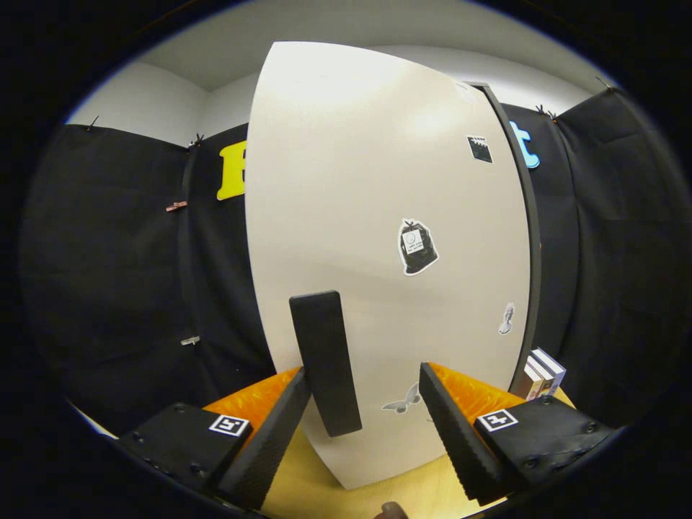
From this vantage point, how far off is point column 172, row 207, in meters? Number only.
0.810
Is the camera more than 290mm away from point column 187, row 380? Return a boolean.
true
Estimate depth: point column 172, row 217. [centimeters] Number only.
81.3
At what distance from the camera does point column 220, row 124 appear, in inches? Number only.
35.2
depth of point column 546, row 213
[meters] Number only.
0.678
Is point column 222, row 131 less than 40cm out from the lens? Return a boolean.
false
